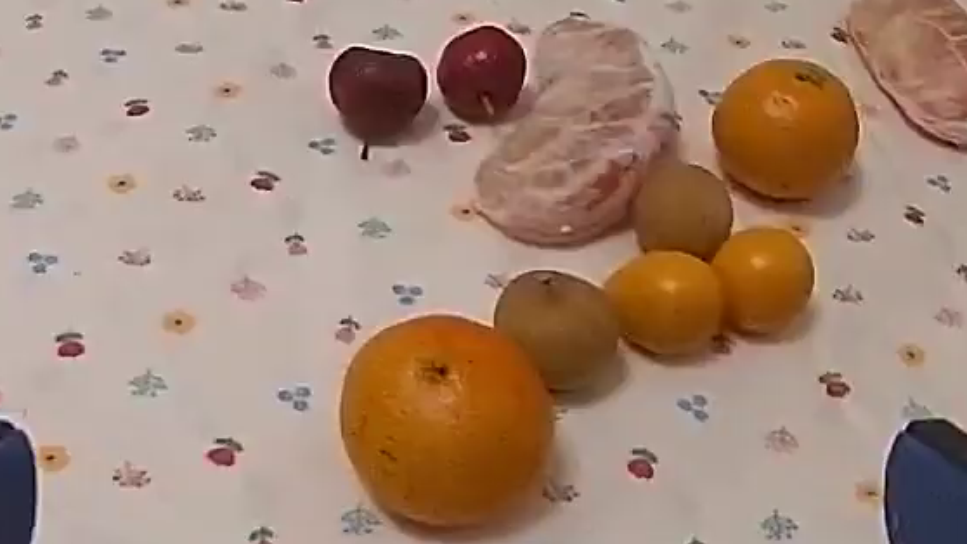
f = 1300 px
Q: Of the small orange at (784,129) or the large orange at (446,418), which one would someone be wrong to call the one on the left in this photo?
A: The small orange
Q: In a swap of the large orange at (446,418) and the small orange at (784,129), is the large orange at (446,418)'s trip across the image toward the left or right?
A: Right
